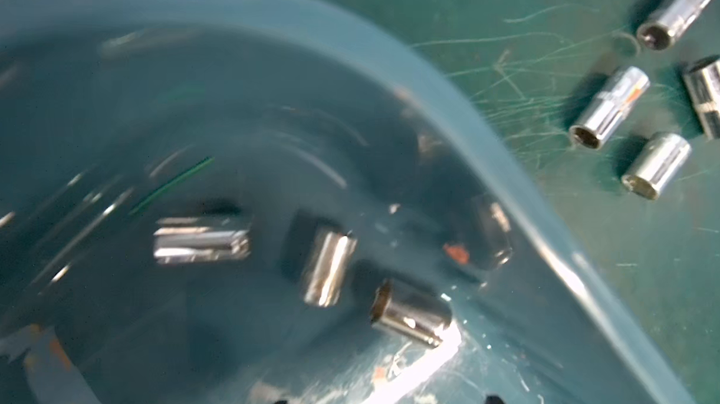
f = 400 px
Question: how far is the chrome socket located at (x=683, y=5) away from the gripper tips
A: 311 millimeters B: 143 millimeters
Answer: B

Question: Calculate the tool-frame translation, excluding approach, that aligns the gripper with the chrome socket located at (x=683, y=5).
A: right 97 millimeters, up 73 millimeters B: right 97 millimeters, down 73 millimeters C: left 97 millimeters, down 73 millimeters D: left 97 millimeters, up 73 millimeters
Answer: A

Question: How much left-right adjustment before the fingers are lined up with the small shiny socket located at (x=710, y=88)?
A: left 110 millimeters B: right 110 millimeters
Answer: B

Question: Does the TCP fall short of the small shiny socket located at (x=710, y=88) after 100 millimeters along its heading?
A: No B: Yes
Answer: A

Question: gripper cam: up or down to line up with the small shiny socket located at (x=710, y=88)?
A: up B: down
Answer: A

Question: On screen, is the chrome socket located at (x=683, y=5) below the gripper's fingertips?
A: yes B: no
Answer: B

